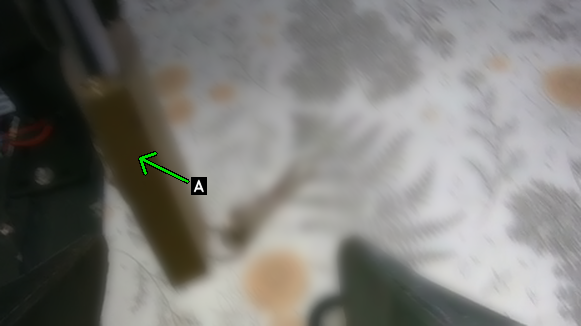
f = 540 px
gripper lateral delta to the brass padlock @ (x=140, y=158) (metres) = 0.016 left
